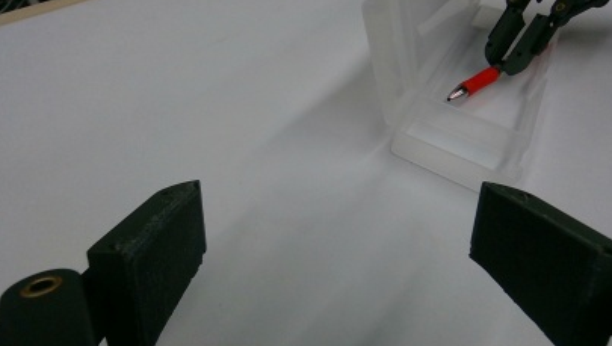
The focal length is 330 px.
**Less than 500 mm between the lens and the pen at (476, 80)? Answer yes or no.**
Yes.

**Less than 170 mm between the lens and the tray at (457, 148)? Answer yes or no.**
No.

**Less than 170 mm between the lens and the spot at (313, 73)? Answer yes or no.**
No.

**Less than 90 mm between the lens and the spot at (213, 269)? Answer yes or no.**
No.

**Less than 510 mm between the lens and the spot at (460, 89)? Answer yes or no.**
Yes.

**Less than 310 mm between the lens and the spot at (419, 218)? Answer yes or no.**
Yes.

